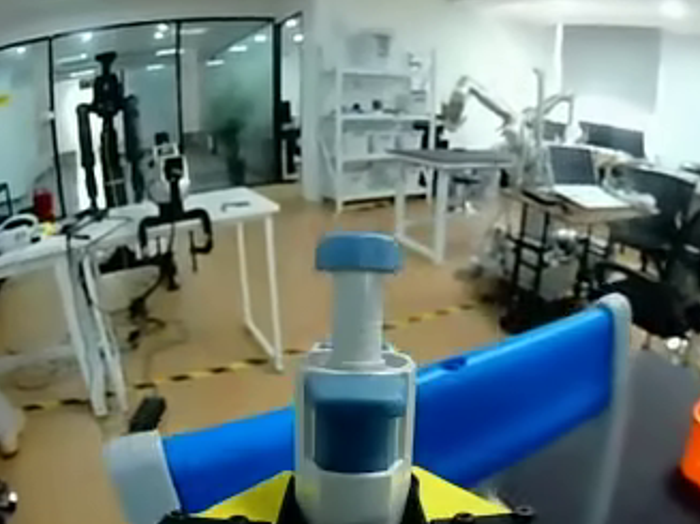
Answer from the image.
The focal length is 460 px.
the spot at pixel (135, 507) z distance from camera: 132 millimeters.
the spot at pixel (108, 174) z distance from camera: 2566 millimeters.
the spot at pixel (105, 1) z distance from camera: 4035 millimeters.
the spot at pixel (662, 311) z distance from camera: 1388 millimeters.
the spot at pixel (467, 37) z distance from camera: 5004 millimeters.
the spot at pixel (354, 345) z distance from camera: 88 millimeters.
